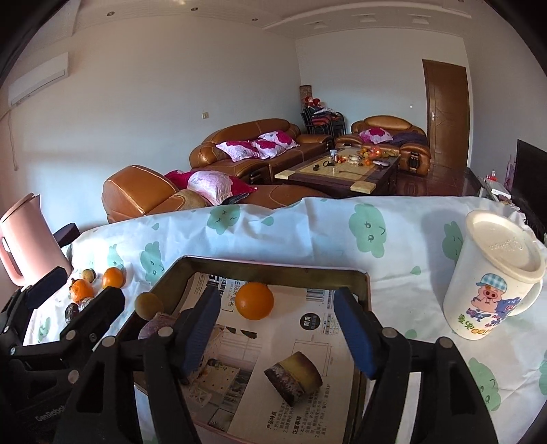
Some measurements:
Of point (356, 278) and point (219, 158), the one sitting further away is point (219, 158).
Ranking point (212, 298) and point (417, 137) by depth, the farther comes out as point (417, 137).
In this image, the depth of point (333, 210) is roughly 23.7 centimetres.
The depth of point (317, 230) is 22.5 centimetres.
